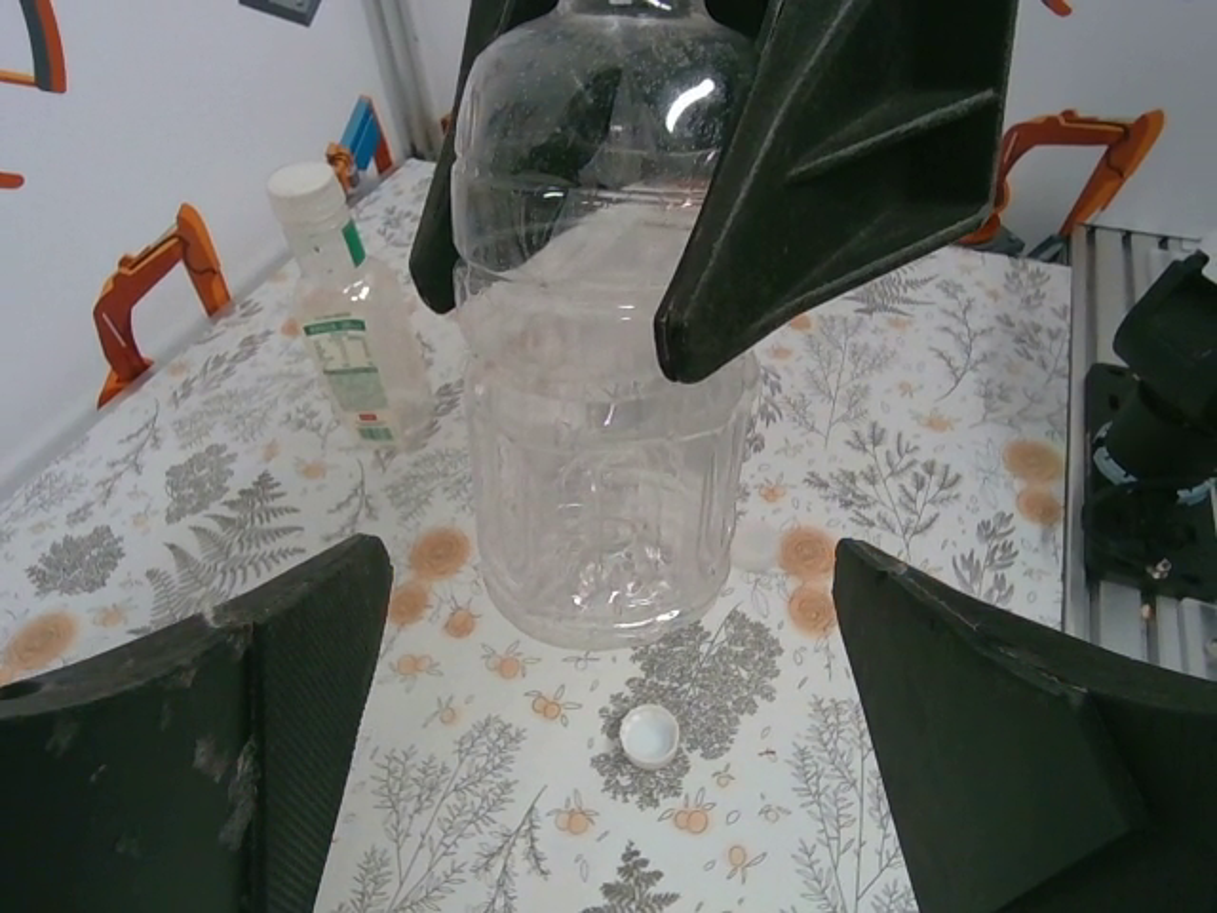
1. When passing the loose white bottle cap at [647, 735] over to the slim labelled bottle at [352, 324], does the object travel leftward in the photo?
Yes
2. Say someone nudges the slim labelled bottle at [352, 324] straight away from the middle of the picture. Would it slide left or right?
Left
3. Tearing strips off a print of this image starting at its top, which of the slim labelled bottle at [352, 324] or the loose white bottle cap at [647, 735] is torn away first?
The slim labelled bottle
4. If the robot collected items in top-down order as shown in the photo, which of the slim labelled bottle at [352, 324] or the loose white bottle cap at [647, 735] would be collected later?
The loose white bottle cap
